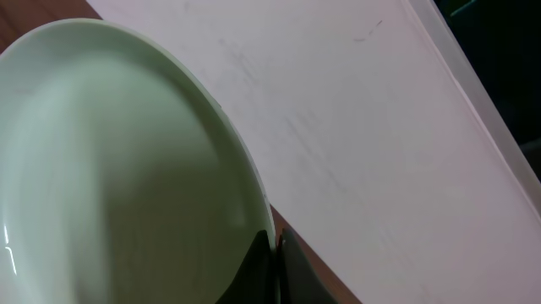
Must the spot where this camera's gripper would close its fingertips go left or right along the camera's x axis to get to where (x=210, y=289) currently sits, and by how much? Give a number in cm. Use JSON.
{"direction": "left", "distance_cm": 2.4}

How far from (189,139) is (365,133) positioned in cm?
34.7

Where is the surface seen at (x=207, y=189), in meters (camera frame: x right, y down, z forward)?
(-0.024, 0.015, 0.110)

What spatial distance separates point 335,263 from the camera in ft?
1.870

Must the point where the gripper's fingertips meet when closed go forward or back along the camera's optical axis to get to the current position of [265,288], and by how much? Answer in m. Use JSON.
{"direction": "back", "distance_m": 0.035}

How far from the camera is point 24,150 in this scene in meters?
0.126

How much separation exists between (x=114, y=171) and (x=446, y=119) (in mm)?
397

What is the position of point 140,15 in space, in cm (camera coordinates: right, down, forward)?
(-19.1, -20.3, 40.8)

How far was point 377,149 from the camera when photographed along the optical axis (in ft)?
1.359

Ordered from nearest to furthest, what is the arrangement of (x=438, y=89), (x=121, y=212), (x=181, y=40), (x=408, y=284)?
(x=121, y=212), (x=438, y=89), (x=181, y=40), (x=408, y=284)

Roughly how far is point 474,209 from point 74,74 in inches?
20.42

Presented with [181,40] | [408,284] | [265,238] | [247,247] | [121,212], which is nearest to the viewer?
[265,238]

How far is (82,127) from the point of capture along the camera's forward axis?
4.73 inches

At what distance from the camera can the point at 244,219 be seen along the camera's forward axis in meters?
0.103

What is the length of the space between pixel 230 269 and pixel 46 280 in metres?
0.102

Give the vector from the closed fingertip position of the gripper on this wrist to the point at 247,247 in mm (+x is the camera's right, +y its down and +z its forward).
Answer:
(-8, 2, 10)

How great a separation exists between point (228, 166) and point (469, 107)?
37.6 centimetres

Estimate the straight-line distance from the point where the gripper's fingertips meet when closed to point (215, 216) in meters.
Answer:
0.027

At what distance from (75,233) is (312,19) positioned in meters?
0.335

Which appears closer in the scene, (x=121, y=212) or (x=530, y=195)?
(x=121, y=212)

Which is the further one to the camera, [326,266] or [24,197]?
[326,266]

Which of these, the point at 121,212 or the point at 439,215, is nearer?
the point at 121,212

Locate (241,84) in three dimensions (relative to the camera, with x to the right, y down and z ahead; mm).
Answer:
(-41, -101, 422)

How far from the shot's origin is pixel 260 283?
2.39 inches

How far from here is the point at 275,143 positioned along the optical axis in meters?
0.459

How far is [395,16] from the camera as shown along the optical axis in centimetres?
32.3

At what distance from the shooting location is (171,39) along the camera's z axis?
415 mm
